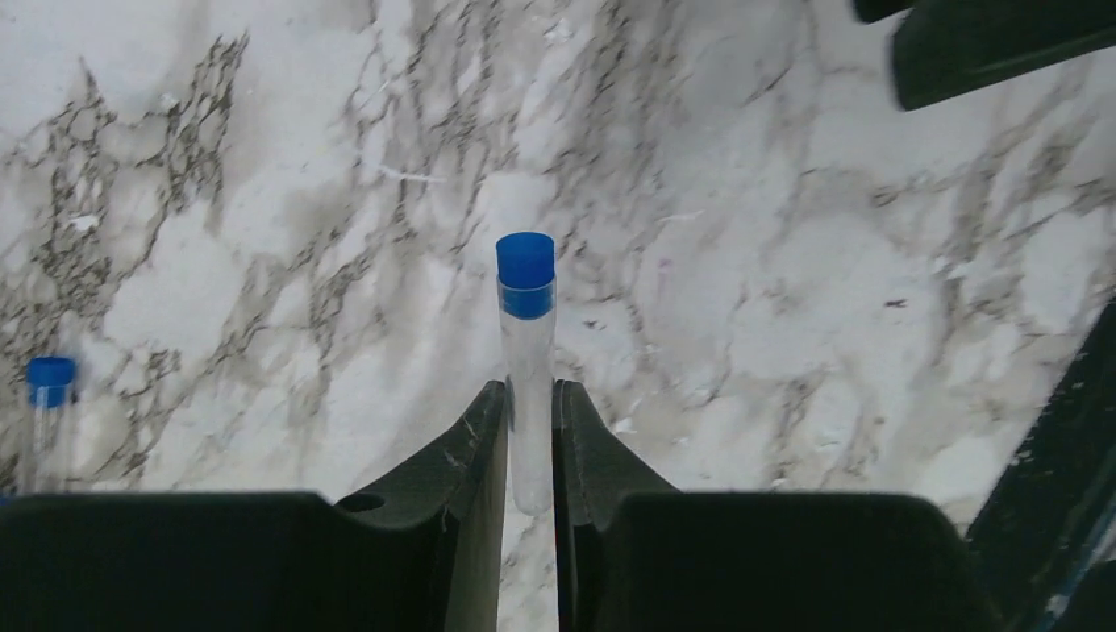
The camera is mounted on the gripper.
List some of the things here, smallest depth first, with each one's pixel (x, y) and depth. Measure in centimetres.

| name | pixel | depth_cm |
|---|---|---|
| dark green plastic part | [941, 50] | 10.0 |
| dark green plastic part | [1049, 514] | 27.2 |

